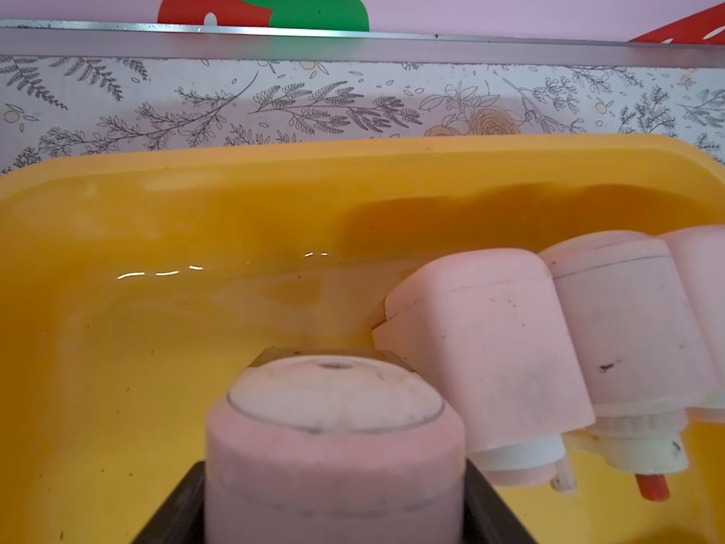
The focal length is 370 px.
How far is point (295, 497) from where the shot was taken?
0.06 m

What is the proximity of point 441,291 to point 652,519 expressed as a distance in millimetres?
198

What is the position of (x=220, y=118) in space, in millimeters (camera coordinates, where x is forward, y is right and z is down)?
(220, -88, -88)

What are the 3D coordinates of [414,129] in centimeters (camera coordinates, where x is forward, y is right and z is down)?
(25.5, 3.3, -8.9)

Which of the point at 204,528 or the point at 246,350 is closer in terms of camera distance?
the point at 204,528

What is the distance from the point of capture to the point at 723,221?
0.21 metres

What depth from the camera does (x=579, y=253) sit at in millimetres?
154

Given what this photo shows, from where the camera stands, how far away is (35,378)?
0.14 m

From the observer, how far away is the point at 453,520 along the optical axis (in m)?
0.07

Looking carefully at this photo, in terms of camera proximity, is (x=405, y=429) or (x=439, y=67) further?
(x=439, y=67)

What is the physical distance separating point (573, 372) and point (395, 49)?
23.7 cm

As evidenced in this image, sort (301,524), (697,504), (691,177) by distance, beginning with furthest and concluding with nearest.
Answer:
(697,504)
(691,177)
(301,524)

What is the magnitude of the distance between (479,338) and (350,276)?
0.311 feet

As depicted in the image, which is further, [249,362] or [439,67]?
[439,67]

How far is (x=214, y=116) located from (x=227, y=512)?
21.3 cm

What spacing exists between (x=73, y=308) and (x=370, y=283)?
0.15 metres

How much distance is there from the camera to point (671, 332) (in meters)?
0.14

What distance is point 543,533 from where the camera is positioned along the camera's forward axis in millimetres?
206

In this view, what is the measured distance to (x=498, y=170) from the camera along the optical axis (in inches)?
7.36

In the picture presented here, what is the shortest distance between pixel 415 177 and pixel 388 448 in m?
0.13

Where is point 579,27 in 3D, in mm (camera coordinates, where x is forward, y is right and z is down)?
(330, 177, -189)

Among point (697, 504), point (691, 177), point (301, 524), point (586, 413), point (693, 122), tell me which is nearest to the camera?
point (301, 524)

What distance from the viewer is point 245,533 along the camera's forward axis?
0.203 ft
